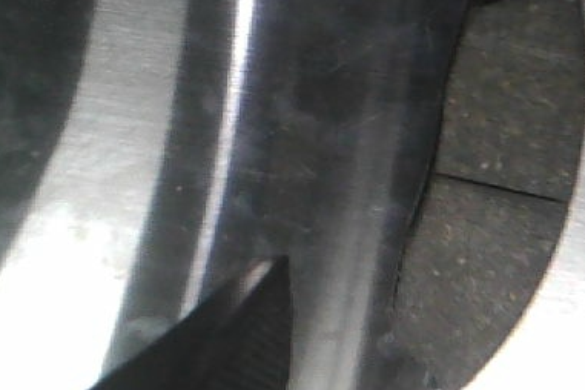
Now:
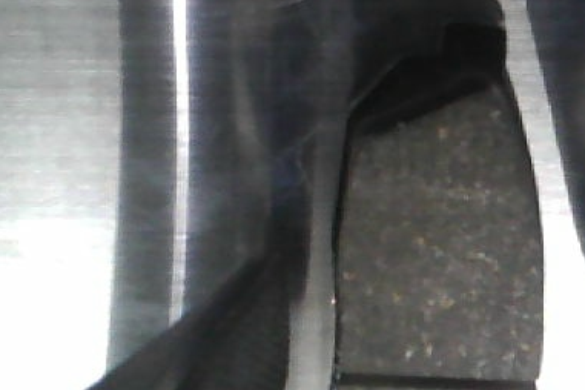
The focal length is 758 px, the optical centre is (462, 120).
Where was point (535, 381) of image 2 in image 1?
[569, 202]
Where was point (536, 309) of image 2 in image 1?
[577, 146]
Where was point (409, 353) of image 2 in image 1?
[485, 166]
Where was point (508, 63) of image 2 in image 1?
out of view
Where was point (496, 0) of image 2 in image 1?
out of view
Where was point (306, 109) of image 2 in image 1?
out of view
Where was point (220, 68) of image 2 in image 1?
out of view
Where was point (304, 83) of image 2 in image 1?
out of view
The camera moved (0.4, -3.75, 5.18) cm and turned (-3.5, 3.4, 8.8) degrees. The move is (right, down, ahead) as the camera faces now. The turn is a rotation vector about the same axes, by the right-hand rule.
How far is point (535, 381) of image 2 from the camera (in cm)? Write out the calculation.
Match in image 1: (569, 202)
Lens distortion: small
Without the rotation = (569, 202) rotated by (3.5, -3.4, -8.8) degrees = (531, 141)
Disparity in y = 141 - 381 = -240 px
Pixels from centre = 141 - 120 = 21 px
Depth = (focal length * move down - pixels from centre * move ahead) / disparity = (758 * (-3.75) - 21 * 5.18) / (-240) = (-2842.5 - 108.78) / (-240) = -2951.28 / (-240) = 12.3 cm
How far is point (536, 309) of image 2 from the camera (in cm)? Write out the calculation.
Match in image 1: (577, 146)
Lens distortion: small
Without the rotation = (577, 146) rotated by (3.5, -3.4, -8.8) degrees = (531, 85)
Disparity in y = 85 - 309 = -224 px
Pixels from centre = 85 - 120 = -35 px
Depth = (focal length * move down - pixels from centre * move ahead) / disparity = (758 * (-3.75) - (-35) * 5.18) / (-224) = (-2842.5 - (-181.3)) / (-224) = -2661.2 / (-224) = 11.9 cm
